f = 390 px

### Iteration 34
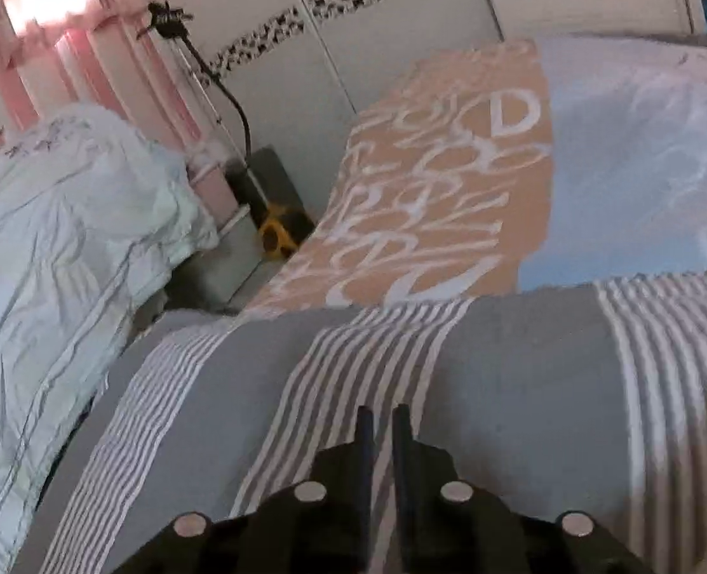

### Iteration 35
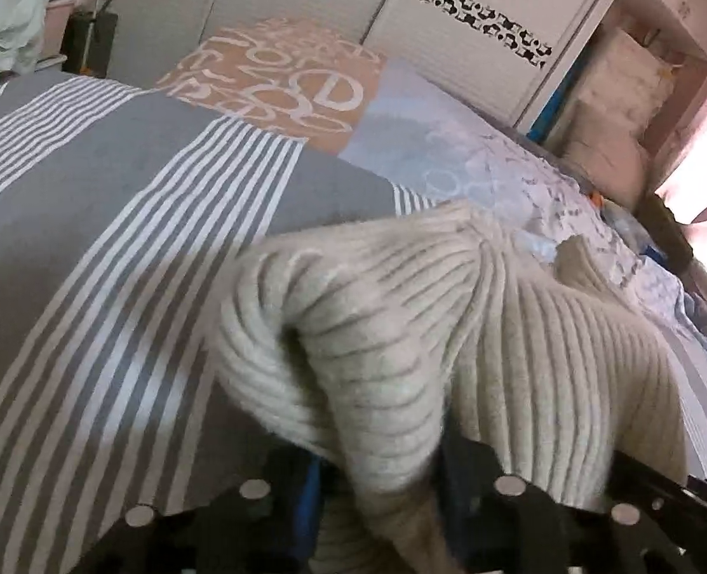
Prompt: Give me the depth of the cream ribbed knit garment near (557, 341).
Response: approx. 12.3 cm

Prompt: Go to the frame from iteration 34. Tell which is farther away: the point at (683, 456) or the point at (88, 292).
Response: the point at (88, 292)

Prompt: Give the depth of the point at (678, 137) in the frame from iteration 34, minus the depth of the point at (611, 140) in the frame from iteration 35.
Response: -145.7 cm

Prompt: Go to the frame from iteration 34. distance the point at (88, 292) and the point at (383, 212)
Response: approx. 104.8 cm

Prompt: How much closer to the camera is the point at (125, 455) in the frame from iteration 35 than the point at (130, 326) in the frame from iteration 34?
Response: 116.1 cm

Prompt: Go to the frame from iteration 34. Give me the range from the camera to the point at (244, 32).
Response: approx. 192.4 cm

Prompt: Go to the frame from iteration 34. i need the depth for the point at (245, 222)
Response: approx. 216.2 cm

